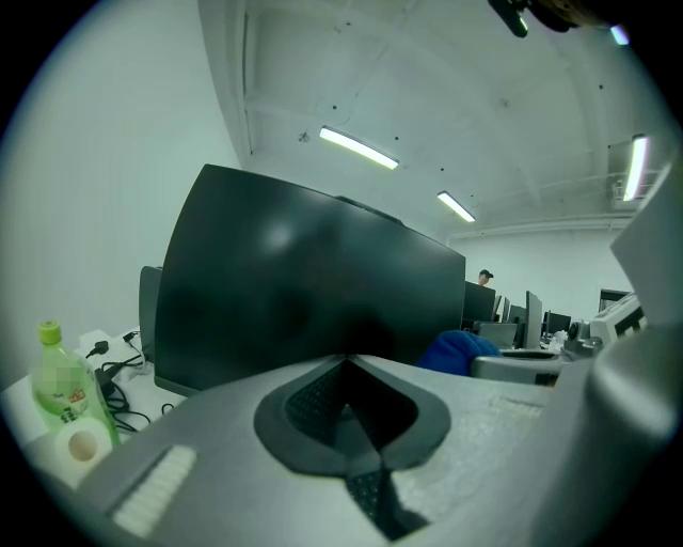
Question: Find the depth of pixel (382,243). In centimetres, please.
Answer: 25.4 cm from the camera.

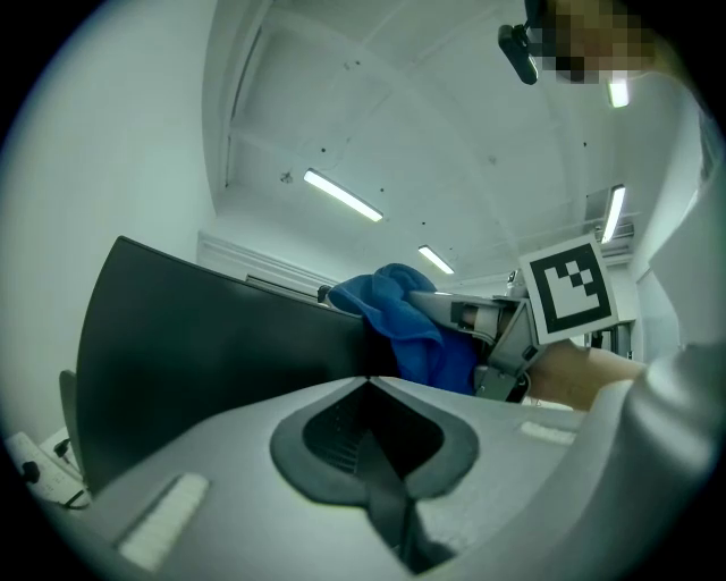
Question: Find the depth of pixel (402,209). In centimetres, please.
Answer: 281.8 cm from the camera.

